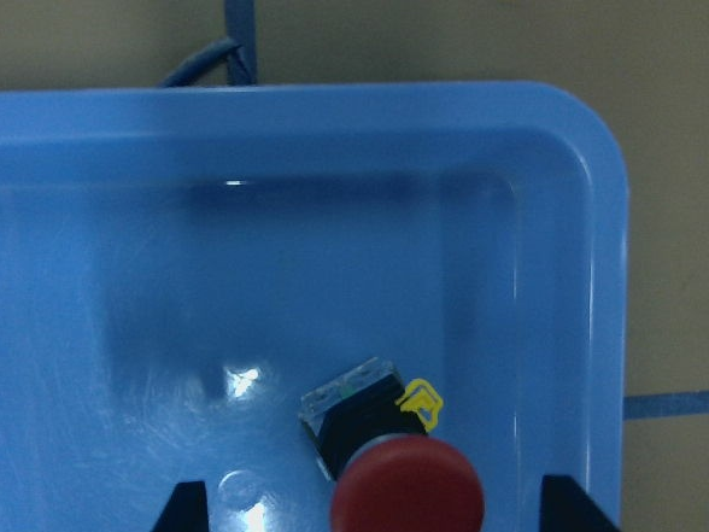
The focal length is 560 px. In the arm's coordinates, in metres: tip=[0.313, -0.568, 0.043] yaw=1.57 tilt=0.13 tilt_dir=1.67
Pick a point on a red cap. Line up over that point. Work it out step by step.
Red cap: pixel (408, 506)
Where the gripper would land: (369, 492)
Error right in the image ≈ 0.001 m
Error up in the image ≈ 0.014 m, ignoring height (the point only appears below the landing spot because of the viewpoint)
Image right, in the arm's axes = (cos(yaw), sin(yaw)) = (cos(1.57), sin(1.57)) = (0.001, 1.000)
Image up, in the arm's axes = (-sin(yaw), cos(yaw)) = (-1.000, 0.001)
Move = error right × image right + error up × image up = 0.001 × (0.001, 1.000) + 0.014 × (-1.000, 0.001) = (-0.014, 0.001) m
Goal = tip + move = (0.313, -0.568) + (-0.014, 0.001) = (0.299, -0.567) m
Distance to move = √((-0.014)² + 0.001²) = 0.014 m
Lined up to begin with (within 0.02 m)? 0.014 < 0.02, so yes
